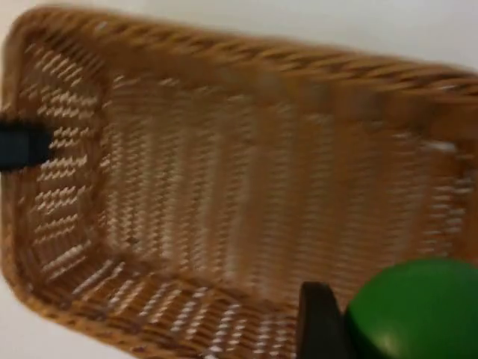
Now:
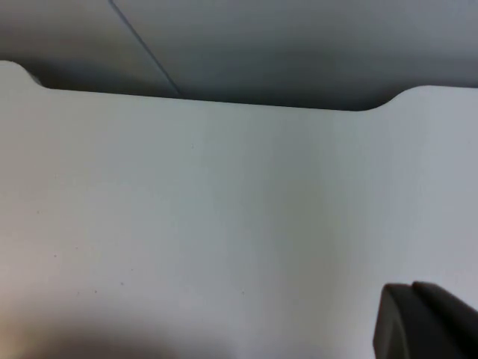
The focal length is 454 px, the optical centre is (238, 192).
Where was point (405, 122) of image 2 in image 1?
out of view
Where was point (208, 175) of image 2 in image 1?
out of view
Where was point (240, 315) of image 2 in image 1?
out of view
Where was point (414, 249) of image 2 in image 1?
out of view
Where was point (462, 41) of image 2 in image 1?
out of view
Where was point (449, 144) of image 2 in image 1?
out of view
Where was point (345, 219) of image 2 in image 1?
out of view
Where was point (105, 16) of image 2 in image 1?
out of view
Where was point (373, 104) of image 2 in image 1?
out of view
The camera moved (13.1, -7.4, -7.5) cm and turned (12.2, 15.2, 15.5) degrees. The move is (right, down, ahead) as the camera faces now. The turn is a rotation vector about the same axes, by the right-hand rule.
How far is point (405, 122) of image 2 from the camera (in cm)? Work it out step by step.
Same point in image 1: out of view, so can't triangulate
Depth: about 42.1 cm
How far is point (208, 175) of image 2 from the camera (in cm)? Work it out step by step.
Same point in image 1: out of view, so can't triangulate
Depth: about 44.9 cm
